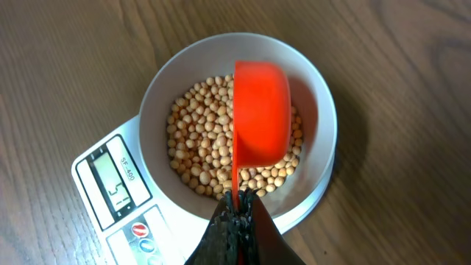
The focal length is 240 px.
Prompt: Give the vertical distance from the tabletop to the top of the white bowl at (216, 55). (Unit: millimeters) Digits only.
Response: 85

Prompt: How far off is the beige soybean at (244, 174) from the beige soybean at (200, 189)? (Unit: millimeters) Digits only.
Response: 32

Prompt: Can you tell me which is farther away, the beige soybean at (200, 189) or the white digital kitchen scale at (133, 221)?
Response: white digital kitchen scale

